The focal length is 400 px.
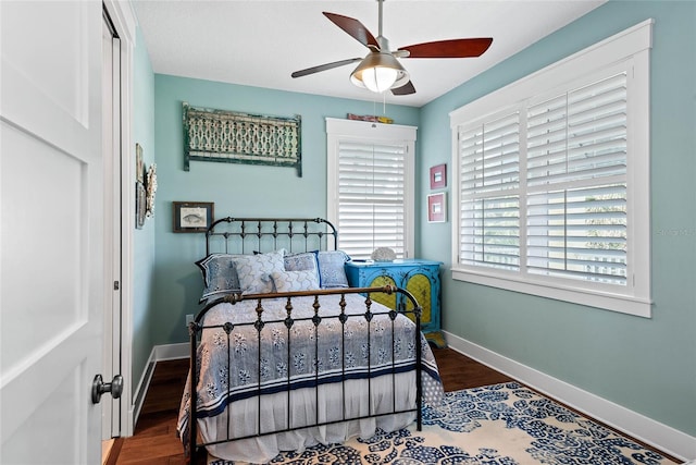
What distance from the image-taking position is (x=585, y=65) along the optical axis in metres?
2.72

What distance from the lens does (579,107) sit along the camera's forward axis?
9.12 ft

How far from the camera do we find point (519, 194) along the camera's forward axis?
3.31 m

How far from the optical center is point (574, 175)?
2.81m

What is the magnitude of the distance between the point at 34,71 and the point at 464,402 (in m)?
2.97

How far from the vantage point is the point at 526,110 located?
10.6 feet

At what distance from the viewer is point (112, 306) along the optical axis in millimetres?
2365

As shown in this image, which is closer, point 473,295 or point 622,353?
point 622,353

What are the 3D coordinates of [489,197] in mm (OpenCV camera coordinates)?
(1298, -318, 3650)

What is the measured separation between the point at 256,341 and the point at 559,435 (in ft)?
6.24

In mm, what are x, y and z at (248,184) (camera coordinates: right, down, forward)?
(-1023, -492, 4102)

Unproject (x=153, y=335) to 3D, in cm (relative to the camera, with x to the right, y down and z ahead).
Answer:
(-182, 97, 374)

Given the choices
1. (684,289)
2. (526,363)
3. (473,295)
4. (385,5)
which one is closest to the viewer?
(684,289)

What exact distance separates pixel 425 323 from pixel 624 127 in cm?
250

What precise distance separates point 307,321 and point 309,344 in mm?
169

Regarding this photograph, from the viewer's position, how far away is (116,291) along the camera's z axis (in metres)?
2.40

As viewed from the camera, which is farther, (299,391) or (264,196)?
(264,196)

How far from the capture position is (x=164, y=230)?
381cm

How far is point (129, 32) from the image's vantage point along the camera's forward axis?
8.04 feet

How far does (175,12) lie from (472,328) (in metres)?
3.60

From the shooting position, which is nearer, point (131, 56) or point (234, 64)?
point (131, 56)

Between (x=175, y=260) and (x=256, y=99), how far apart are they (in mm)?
1813

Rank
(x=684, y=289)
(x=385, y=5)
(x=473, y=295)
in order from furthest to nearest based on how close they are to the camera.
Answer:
(x=473, y=295) → (x=385, y=5) → (x=684, y=289)
